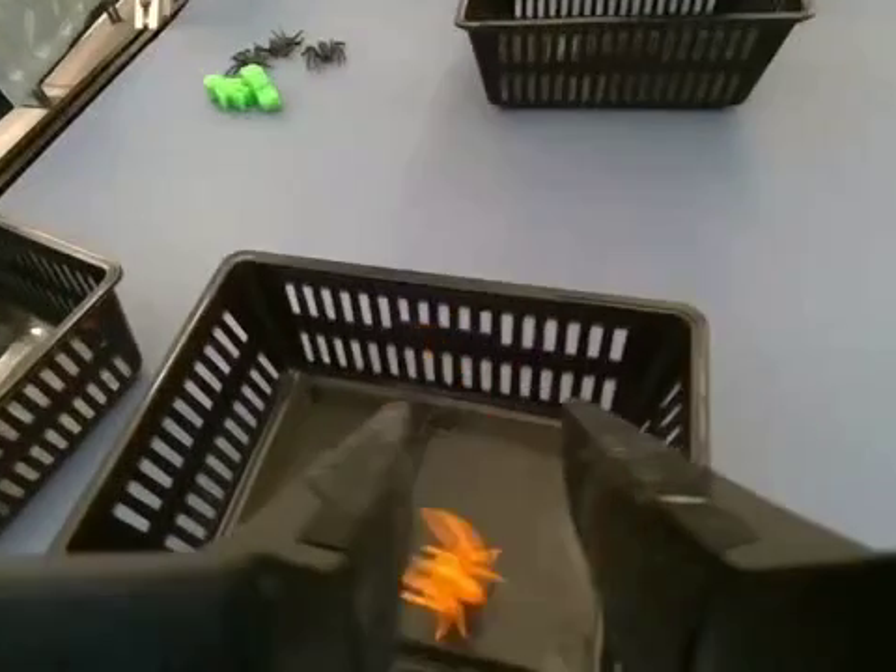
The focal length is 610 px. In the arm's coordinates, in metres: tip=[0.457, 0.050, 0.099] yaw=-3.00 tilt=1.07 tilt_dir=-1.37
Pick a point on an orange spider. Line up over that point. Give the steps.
Orange spider: pixel (450, 575)
Going straight down, the gripper lands at: (495, 603)
Gap right in the image: about -0.012 m
Gap up in the image: about 0.007 m
Image right, in the arm's axes = (cos(yaw), sin(yaw)) = (cos(-3.00), sin(-3.00)) = (-0.990, -0.141)
Image up, in the arm's axes = (-sin(yaw), cos(yaw)) = (0.141, -0.990)
Move = gap right * image right + gap up * image up = -0.012 * (-0.990, -0.141) + 0.007 * (0.141, -0.990) = (0.013, -0.005) m
Target = tip + move = (0.457, 0.050) + (0.013, -0.005) = (0.470, 0.045) m
Distance to move = sqrt(0.013^2 + (-0.005)^2) = 0.014 m
Lined up before moving (within 0.02 m)? 0.014 < 0.02, so yes
